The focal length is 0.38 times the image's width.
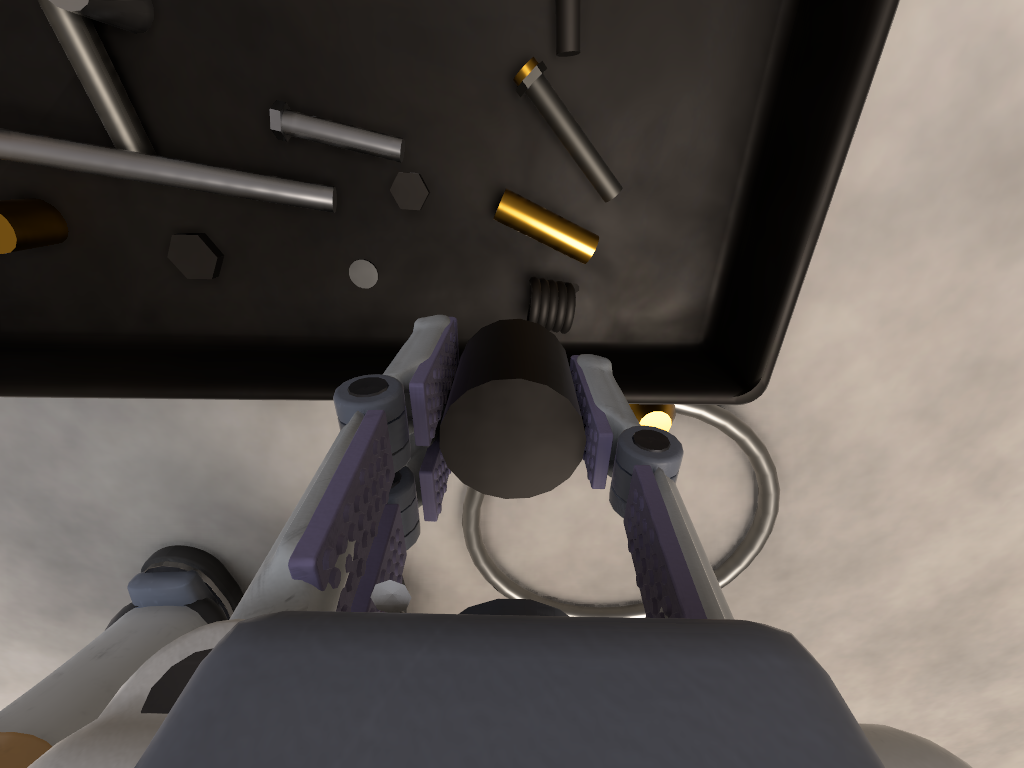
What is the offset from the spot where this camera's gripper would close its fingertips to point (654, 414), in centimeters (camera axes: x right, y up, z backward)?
(9.3, -1.4, -14.2)

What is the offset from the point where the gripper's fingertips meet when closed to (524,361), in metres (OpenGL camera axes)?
(0.003, 0.012, 0.019)

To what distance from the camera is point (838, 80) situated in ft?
0.580

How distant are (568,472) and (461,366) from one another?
45 millimetres

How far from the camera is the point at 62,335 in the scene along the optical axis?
28.4 cm

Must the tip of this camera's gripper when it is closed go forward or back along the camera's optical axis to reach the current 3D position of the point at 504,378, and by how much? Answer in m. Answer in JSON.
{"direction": "back", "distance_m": 0.028}

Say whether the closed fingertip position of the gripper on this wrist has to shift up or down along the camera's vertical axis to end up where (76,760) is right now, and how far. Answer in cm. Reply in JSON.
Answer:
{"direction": "down", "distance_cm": 2.4}

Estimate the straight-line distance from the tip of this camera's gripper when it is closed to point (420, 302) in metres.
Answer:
0.164

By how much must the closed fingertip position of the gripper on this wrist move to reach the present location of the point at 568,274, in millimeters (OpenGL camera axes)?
(35, 75, -133)

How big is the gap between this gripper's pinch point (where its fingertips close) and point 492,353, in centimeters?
2.0

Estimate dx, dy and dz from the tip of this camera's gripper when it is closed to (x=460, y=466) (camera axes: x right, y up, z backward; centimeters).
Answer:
(-1.5, -1.7, 1.5)

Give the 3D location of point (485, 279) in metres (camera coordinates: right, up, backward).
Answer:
(-0.017, 0.067, -0.267)

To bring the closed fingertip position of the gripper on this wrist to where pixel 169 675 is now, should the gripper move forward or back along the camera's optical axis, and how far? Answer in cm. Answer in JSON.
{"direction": "back", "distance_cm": 9.2}

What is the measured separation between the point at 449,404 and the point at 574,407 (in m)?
0.033

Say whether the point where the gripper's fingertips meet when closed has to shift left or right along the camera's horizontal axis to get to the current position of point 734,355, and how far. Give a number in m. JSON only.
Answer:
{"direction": "right", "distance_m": 0.135}

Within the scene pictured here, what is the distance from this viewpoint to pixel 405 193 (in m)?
0.239

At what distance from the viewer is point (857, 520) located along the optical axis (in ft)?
1.249

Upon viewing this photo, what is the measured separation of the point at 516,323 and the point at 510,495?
5.6cm

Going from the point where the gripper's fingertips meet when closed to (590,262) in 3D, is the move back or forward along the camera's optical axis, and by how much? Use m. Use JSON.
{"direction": "forward", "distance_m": 0.129}

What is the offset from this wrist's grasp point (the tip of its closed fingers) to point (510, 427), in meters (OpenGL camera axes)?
(-0.001, -0.006, 0.021)
